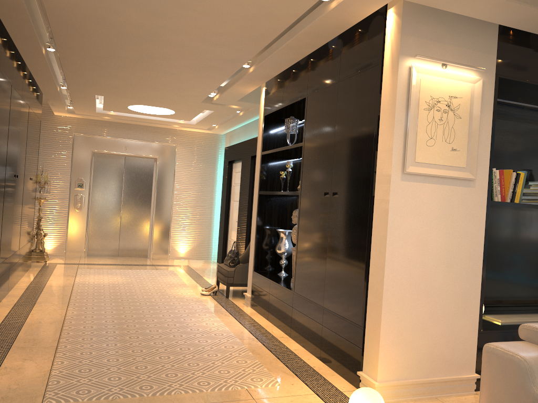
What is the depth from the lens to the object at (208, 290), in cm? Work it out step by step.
Edge pixels: (200, 294), (218, 288)
Real size across the view ≈ 24.7 cm
Size in the image = √((218 - 200)² + (294 - 288)²) = 19 px
Focal length ≈ 470 px
Depth = focal length × real size / size in the image = 470 × 24.7 / 19 = 611.0 cm
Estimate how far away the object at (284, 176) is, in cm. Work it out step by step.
Edge pixels: (288, 160), (282, 191)
Real size across the view ≈ 35.6 cm
Size in the image = √((288 - 282)² + (191 - 160)²) = 32 px
Depth = focal length × real size / size in the image = 470 × 35.6 / 32 = 522.9 cm
